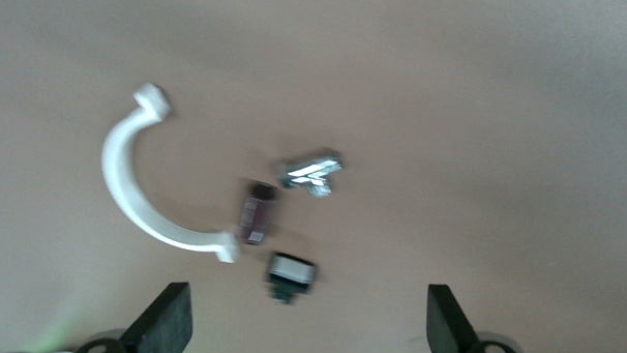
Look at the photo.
Q1. With zero at the image's left edge, would a horizontal ruler reading at the white curved clip exceed one at the dark brown block @ (256, 213)?
A1. no

Q2. After swapping the positions of the white curved clip and the dark brown block @ (256, 213) in an editor, which side of the white curved clip is the dark brown block @ (256, 213) on, right or left?
A2. left

